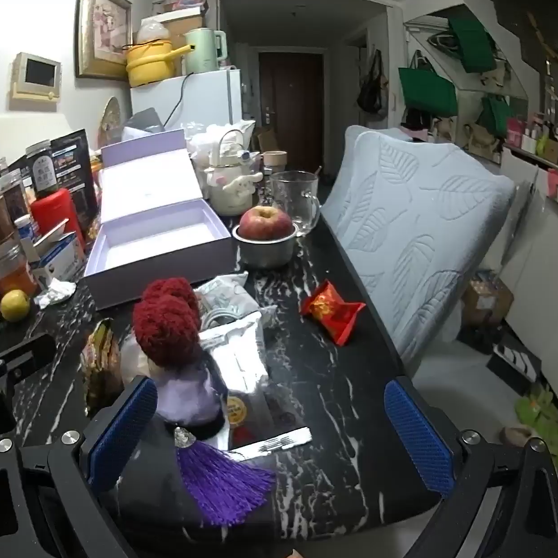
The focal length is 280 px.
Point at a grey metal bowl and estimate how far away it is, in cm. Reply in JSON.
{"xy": [275, 254], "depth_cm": 38.6}
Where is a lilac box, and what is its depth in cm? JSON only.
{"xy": [158, 229], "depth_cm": 53.5}
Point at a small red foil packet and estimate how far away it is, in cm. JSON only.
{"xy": [325, 304], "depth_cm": 30.2}
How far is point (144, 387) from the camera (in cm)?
9.4
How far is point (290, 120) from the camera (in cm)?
335.0
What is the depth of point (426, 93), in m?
1.27
